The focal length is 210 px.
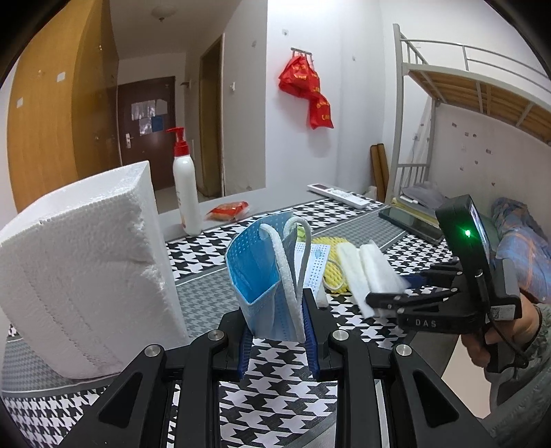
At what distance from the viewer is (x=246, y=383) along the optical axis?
0.153m

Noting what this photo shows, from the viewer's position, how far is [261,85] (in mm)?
1172

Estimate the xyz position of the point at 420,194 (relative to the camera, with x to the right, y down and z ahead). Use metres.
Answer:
(1.121, -0.357, 1.361)

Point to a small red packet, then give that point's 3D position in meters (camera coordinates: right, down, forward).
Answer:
[228, 210], at (-0.099, -0.060, 0.425)

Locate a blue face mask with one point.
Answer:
(261, 272)

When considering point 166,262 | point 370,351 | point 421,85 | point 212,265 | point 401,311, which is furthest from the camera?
point 421,85

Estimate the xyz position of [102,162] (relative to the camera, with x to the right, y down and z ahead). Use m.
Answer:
(-2.540, -1.131, 2.149)

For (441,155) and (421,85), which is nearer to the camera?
(421,85)

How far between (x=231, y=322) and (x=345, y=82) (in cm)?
208.9

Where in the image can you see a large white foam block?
(82, 269)

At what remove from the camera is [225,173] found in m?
2.062

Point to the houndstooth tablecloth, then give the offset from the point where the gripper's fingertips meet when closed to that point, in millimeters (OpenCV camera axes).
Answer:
(275, 385), offset (-1, 91, 21)

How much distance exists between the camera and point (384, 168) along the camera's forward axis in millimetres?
2135

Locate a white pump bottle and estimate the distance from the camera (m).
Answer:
(186,186), 0.328 m

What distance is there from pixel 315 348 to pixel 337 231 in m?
0.341

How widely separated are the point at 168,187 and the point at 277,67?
9.882 ft

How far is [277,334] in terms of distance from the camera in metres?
0.104

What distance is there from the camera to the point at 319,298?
0.760ft

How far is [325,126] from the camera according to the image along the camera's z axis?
146.0 centimetres

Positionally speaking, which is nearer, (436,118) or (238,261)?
(238,261)

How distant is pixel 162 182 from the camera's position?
3283 millimetres

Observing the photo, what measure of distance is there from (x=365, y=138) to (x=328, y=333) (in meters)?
2.311
